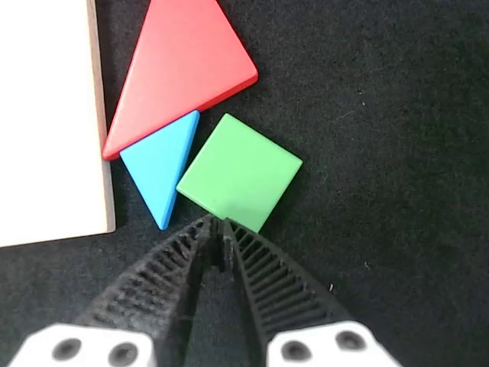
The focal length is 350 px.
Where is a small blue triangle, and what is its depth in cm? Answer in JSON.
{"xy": [155, 160], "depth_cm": 13.0}
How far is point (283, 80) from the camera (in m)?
0.142
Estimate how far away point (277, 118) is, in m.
0.140
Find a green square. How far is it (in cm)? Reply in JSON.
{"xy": [240, 173], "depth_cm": 12.8}
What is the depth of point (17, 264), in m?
0.137
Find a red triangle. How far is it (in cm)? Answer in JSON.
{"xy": [191, 63], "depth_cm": 13.3}
